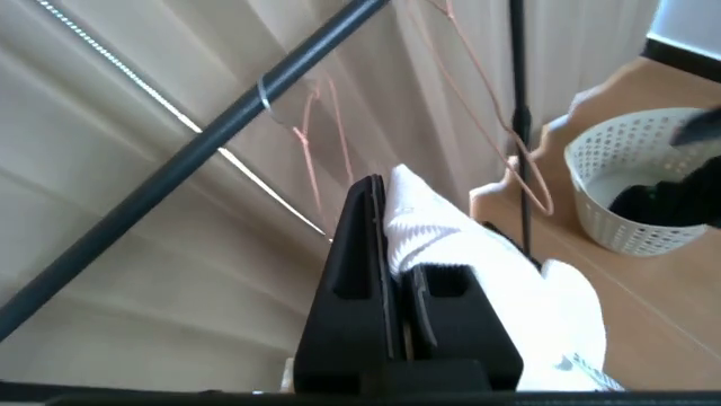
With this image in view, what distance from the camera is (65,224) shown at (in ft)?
1.979

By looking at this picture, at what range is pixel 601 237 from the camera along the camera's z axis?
1.186 meters

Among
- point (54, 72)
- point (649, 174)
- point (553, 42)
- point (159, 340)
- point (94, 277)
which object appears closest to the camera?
point (54, 72)

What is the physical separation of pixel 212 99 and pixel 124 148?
0.163m

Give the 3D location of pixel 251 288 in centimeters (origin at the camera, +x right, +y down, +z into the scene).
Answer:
(-28.9, 22.4, 99.2)

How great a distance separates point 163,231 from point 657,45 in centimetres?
183.7

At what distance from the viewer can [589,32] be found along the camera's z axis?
3.861ft

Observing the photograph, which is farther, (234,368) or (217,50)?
(234,368)

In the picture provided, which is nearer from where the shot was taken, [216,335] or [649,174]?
[216,335]

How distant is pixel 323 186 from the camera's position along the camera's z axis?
2.972 feet

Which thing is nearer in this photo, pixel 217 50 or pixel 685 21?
pixel 217 50

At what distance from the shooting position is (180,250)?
0.777m

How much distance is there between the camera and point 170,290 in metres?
0.827

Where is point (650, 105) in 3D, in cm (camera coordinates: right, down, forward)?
(112.6, -38.5, 141.5)

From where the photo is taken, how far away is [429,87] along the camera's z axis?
90.1 cm

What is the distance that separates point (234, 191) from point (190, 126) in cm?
18.5

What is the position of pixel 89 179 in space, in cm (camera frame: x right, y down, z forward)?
(-42.8, -4.0, 57.8)

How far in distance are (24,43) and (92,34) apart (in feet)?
0.245

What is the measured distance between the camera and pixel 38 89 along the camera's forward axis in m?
0.490

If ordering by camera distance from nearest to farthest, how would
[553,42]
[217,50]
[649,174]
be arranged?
[217,50]
[553,42]
[649,174]

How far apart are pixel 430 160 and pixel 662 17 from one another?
1.092m

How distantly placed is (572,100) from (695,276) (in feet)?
2.394

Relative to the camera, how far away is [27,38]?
43.5 cm
